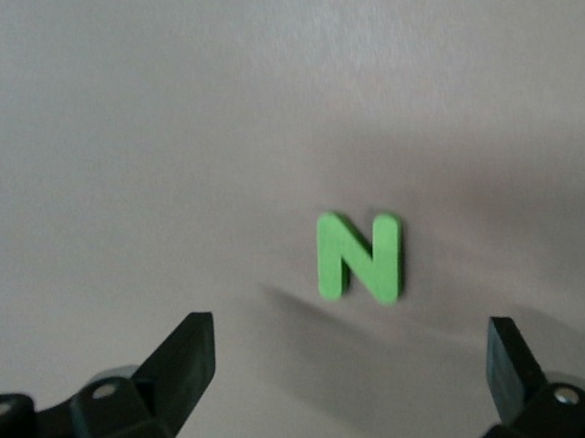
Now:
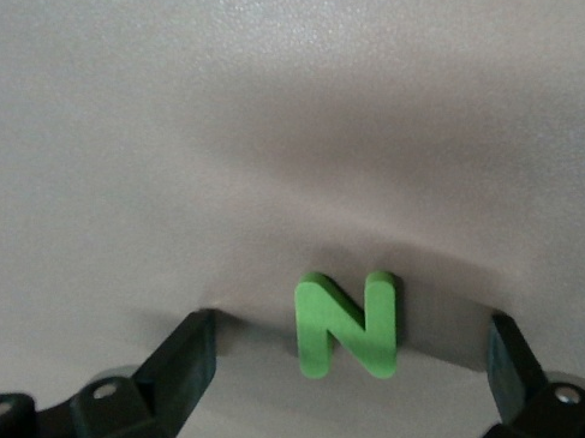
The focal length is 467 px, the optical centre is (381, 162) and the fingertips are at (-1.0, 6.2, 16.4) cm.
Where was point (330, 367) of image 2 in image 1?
[343, 289]
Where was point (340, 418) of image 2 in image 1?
[350, 341]
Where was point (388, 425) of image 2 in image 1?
[393, 352]
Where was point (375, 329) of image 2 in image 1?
[380, 259]
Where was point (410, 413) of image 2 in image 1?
[412, 343]
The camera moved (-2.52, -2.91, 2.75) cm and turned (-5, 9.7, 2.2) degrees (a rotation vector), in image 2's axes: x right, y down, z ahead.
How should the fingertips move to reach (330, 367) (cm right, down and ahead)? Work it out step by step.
Match in image 1: (343, 289)
Lens distortion: small
Corrected for the turn = (343, 289) rotated by (5, -9.7, -2.2) degrees = (267, 252)
Shift in y = 252 - 367 = -115 px
Pixels from centre = 252 - 162 = 90 px
Depth = (focal length × move down - pixels from centre × move ahead) / shift = (467 × (-2.91) - 90 × 2.75) / (-115) = (-1358.97 - 247.5) / (-115) = -1606.47 / (-115) = 14.0 cm
Right of the camera = (x - centre x) × depth / focal length = (330 - 381) × 14.0 / 467 = -1.5 cm
Down from the camera = (y - centre y) × depth / focal length = (367 - 162) × 14.0 / 467 = 6.1 cm
From the fingertips = (right, down, depth) - fingertips = (-1.5, 6.1, 14.0) - (-1.0, 6.2, 16.4) = (-0.5, -0.1, -2.4) cm
Would the fingertips close on that exact spot? yes
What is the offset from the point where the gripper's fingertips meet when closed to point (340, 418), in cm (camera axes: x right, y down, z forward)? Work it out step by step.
Match in image 1: (350, 341)
Lens distortion: small
Corrected for the turn = (350, 341) rotated by (5, -9.7, -2.2) degrees = (277, 302)
Shift in y = 302 - 418 = -116 px
Pixels from centre = 302 - 162 = 140 px
Depth = (focal length × move down - pixels from centre × move ahead) / shift = (467 × (-2.91) - 140 × 2.75) / (-116) = (-1358.97 - 385) / (-116) = -1743.97 / (-116) = 15.0 cm
Right of the camera = (x - centre x) × depth / focal length = (340 - 381) × 15.0 / 467 = -1.3 cm
Down from the camera = (y - centre y) × depth / focal length = (418 - 162) × 15.0 / 467 = 8.2 cm
From the fingertips = (right, down, depth) - fingertips = (-1.3, 8.2, 15.0) - (-1.0, 6.2, 16.4) = (-0.3, 2.0, -1.4) cm
Would the fingertips close on that exact spot? no
